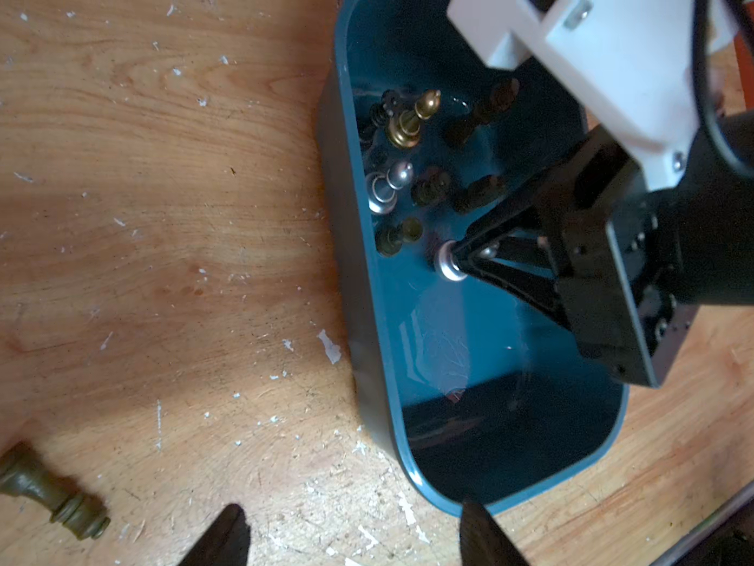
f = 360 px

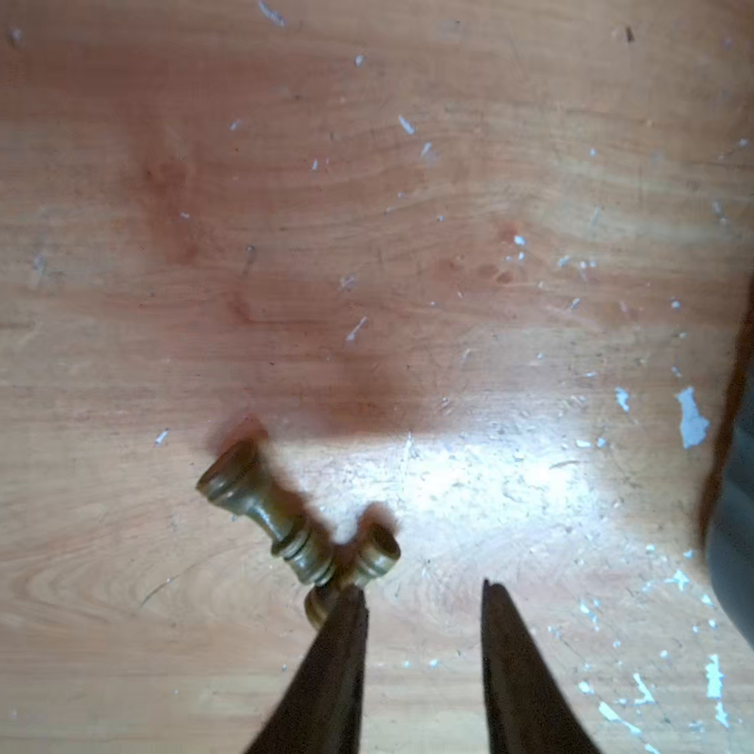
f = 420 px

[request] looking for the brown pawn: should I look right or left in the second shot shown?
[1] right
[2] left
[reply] [2]
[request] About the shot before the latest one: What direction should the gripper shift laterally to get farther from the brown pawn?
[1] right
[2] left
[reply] [1]
